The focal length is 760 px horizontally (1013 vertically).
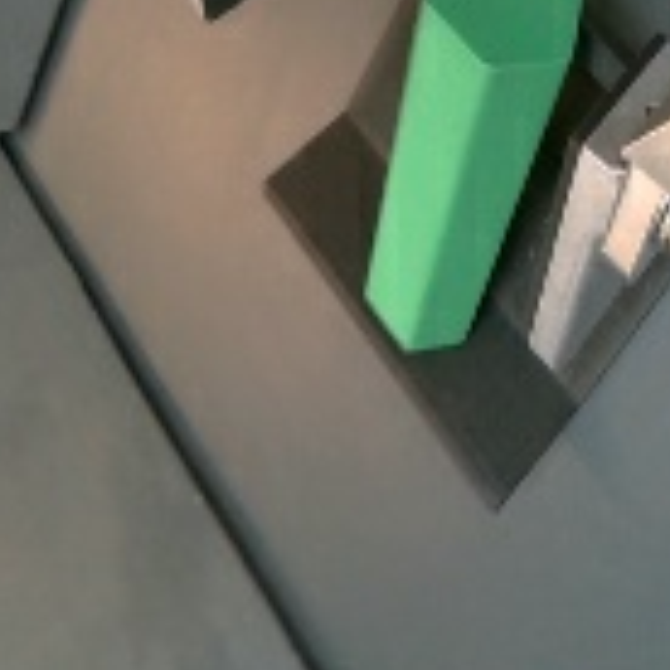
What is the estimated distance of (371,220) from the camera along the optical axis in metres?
0.274

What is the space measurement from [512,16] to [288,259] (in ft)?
0.531

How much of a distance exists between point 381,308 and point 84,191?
200mm

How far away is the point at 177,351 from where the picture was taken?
1.191ft

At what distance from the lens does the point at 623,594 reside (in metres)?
0.262

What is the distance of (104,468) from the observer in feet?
1.170

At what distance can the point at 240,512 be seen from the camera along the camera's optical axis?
1.159ft

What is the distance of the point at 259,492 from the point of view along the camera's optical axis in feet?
1.135

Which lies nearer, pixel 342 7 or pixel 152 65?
pixel 342 7

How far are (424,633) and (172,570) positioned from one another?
114 millimetres

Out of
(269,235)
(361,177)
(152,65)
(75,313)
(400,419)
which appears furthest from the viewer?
(75,313)

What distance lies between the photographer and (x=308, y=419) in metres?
0.326

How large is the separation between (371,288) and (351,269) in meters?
0.015

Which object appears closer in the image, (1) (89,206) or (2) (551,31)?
(2) (551,31)

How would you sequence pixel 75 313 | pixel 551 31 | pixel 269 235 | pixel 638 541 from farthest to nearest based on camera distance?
pixel 75 313 → pixel 269 235 → pixel 638 541 → pixel 551 31

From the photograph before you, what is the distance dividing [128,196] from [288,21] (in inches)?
4.42

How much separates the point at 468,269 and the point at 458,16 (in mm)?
68

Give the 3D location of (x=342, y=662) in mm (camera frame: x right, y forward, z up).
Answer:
(3, 332, -105)

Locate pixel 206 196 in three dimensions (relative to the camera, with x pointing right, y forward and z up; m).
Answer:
(-0.058, 0.341, 0.047)

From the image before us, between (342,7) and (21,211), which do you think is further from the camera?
(21,211)

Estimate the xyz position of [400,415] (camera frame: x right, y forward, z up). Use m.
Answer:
(0.026, 0.301, -0.023)

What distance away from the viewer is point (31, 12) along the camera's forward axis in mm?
371

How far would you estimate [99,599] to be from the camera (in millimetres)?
339
